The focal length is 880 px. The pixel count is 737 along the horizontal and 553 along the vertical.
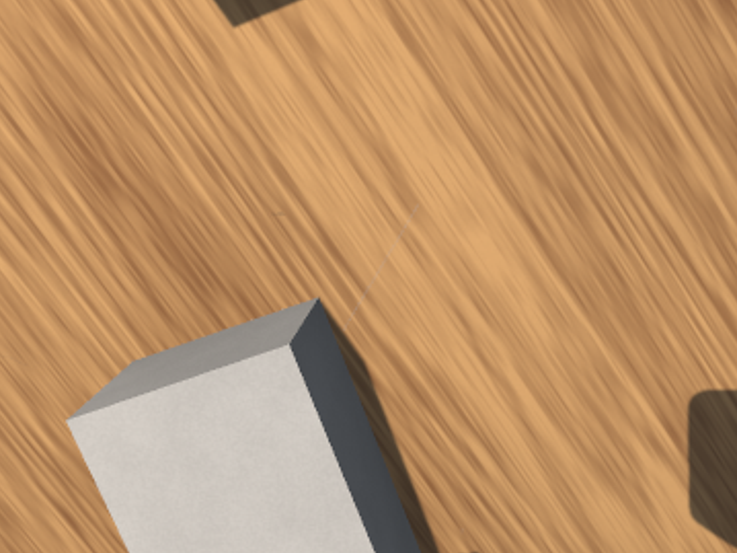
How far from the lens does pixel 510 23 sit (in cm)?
18.8

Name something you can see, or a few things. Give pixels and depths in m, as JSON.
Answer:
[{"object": "block", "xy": [269, 535], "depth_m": 0.182}]

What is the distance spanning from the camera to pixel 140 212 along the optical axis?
20.7cm

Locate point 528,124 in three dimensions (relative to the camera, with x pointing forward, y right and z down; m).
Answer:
(0.193, 0.036, -0.034)

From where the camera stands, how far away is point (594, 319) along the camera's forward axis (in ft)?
0.66

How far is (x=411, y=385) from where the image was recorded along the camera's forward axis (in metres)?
0.21

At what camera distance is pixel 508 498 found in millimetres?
214

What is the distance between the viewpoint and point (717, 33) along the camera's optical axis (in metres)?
0.18

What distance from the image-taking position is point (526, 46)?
18.9 centimetres

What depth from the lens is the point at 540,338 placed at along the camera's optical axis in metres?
0.20

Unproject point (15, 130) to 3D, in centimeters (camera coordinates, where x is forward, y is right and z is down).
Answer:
(20.5, -7.8, -3.3)
